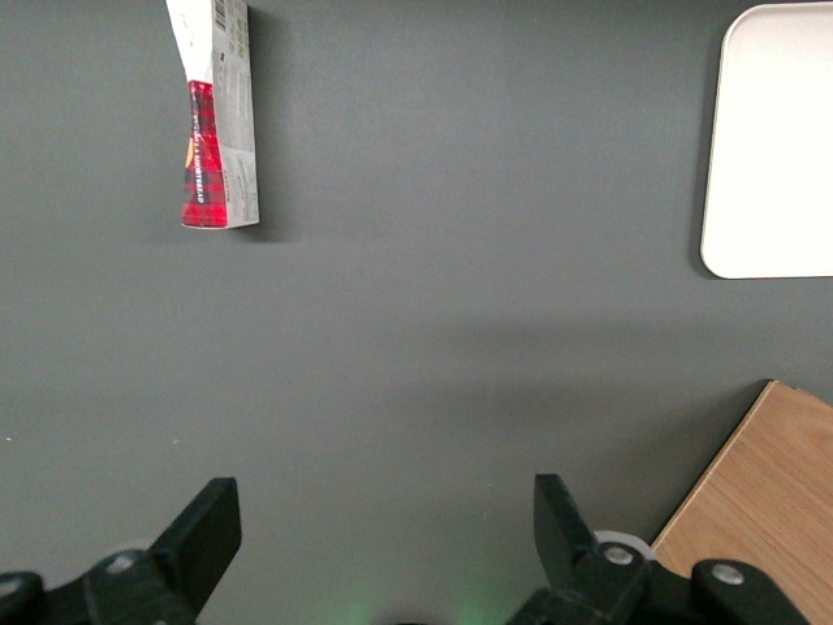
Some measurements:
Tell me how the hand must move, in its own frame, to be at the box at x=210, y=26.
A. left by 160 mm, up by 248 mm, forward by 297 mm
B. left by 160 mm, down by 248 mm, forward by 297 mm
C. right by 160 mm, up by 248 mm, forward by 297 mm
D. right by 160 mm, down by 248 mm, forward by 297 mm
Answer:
A.
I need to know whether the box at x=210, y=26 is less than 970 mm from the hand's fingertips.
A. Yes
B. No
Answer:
A.
